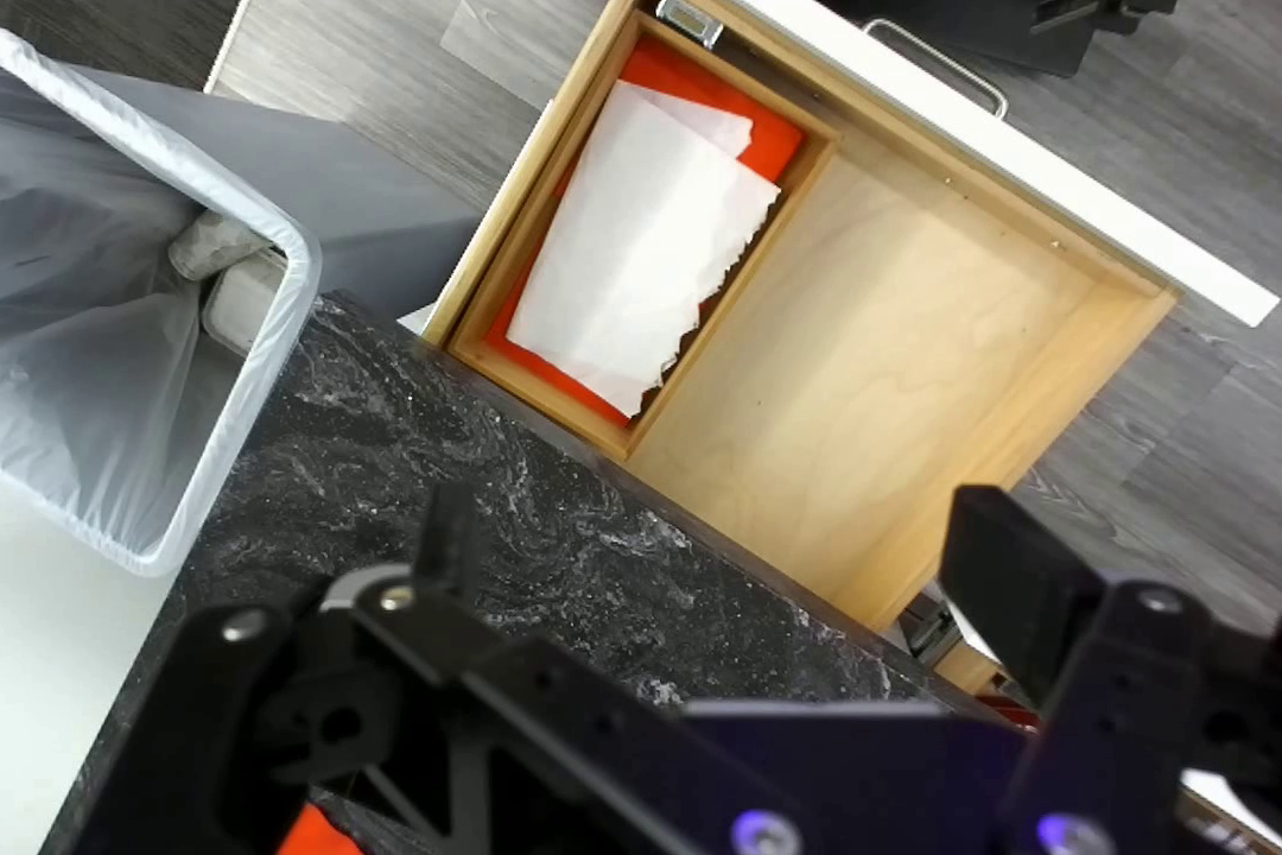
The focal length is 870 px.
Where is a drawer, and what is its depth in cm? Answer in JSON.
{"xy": [933, 312], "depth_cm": 62.1}
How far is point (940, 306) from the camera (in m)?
0.62
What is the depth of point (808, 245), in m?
0.62
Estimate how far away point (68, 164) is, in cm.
89.1
